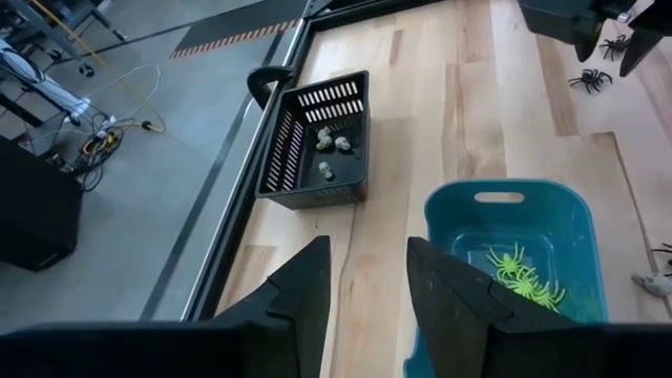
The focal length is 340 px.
Query: Cropping away the half of the image with the teal bin at <486, 214>, which half would be kept, left or right?
A: left
B: right
Result: A: left
Query: Suppose the teal bin at <486, 214> gets bumped rightward in the photo. Does that move it toward the centre?
A: yes
B: no
Result: B: no
